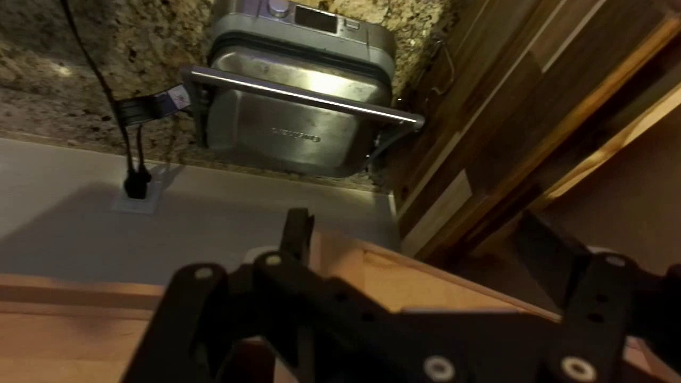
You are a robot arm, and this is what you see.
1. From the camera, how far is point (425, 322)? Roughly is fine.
Around 0.09 meters.
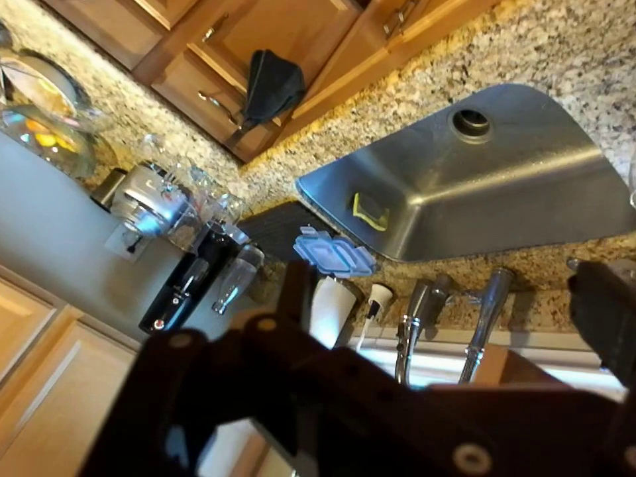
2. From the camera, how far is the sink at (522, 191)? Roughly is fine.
Around 1.11 meters.
